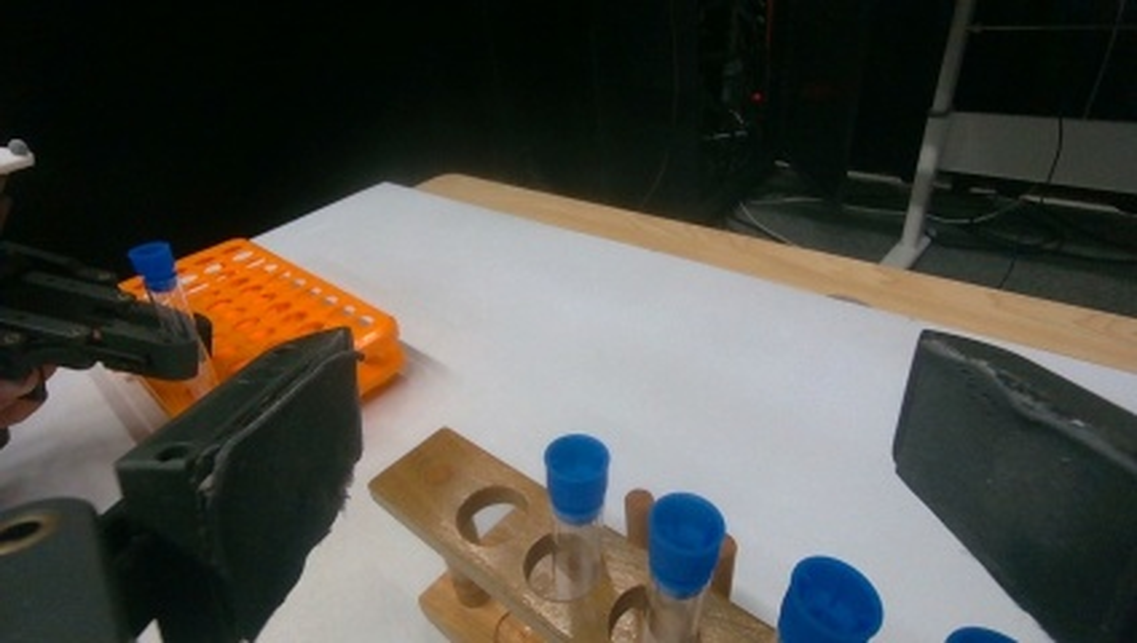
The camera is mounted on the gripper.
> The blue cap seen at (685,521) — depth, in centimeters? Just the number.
13
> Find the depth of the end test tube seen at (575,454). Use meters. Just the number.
0.15
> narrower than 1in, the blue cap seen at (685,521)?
yes
